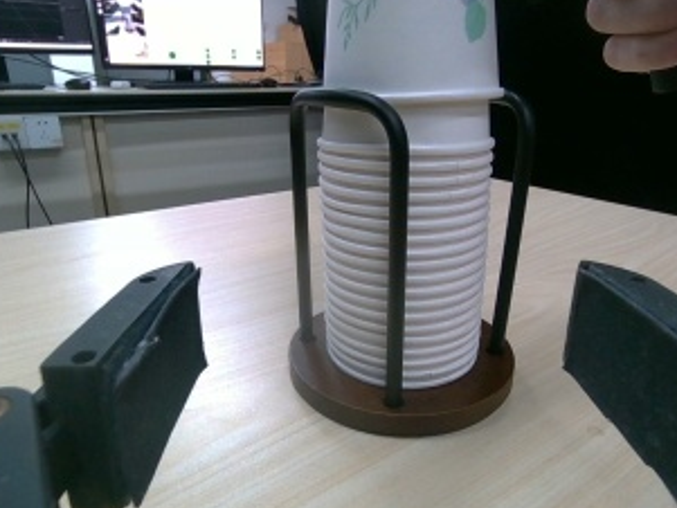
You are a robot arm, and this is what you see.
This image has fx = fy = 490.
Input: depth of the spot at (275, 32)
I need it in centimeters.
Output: 223.7 centimeters.
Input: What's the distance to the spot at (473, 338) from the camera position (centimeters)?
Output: 21.4 centimeters.
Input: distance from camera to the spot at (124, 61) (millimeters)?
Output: 1693 millimeters.
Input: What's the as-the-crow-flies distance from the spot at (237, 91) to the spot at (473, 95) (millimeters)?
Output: 1575 millimeters.
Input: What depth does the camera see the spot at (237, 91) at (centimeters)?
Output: 162.3 centimeters.
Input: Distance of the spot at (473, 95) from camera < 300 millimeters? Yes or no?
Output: Yes.
